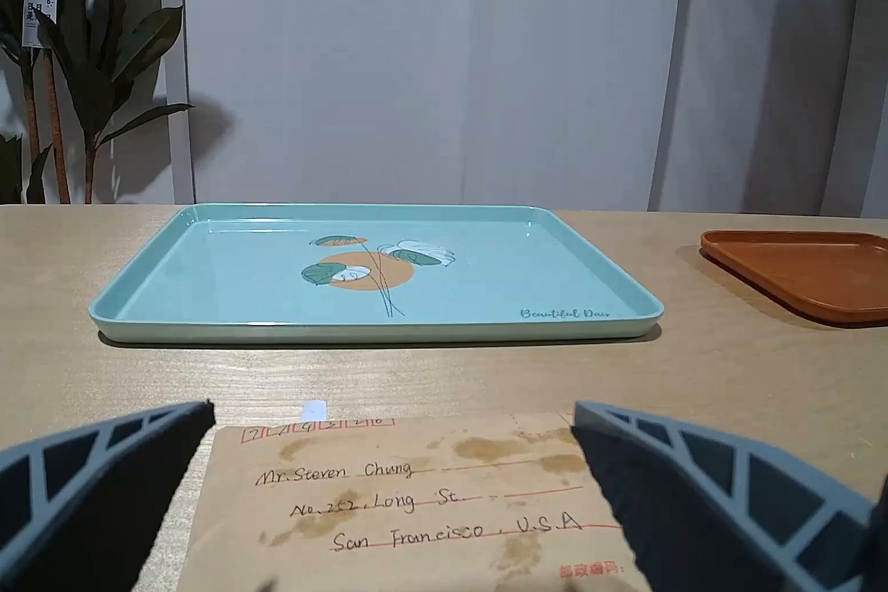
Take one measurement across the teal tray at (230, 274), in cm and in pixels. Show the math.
Physical span ≈ 34.5 cm
Edges: (118, 273), (626, 273)
Span in pixels = 626 - 118 = 508 px
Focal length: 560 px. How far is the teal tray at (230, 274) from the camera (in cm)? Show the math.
Distance from the camera = focal length · physical span / span in pixels = 560 · 34.5 / 508 = 38.0 cm
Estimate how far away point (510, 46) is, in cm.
140.5
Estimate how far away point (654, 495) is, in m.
0.09
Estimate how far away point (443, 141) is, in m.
1.64
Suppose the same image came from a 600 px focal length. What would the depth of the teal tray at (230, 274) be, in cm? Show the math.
Distance from the camera = focal length · physical span / span in pixels = 600 · 34.5 / 508 = 40.7 cm
